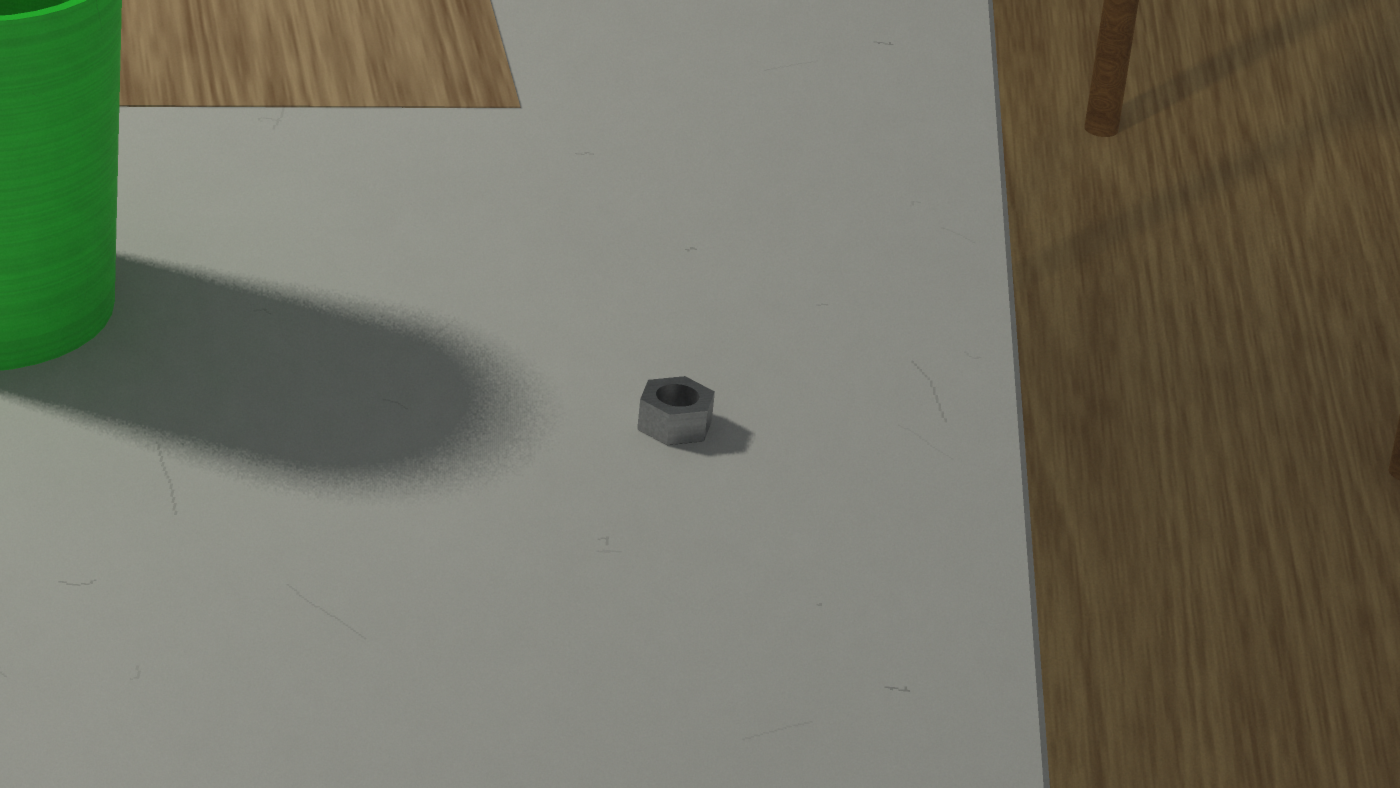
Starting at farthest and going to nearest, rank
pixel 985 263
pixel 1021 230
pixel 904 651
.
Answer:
1. pixel 1021 230
2. pixel 985 263
3. pixel 904 651

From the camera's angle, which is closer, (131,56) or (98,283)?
(98,283)

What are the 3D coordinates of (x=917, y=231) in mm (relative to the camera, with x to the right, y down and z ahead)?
(67, -50, 1318)

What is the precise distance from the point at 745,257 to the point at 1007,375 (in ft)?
0.315

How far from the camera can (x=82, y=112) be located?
3.852ft

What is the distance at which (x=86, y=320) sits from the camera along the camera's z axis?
121.2cm

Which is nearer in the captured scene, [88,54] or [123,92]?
[88,54]

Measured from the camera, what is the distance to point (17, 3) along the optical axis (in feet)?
4.021

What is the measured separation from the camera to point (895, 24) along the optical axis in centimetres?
144.2

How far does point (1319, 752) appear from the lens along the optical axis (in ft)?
9.067

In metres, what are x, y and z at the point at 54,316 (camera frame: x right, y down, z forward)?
(-0.181, -0.022, 1.199)

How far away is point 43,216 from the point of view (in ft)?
3.871

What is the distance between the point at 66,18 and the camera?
1.154 m

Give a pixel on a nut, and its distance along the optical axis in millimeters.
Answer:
[676, 410], 1193 millimeters

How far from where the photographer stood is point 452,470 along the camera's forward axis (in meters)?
1.175

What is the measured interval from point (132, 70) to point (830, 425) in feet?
0.937

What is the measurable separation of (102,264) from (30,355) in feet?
0.110

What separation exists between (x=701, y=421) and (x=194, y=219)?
7.29 inches
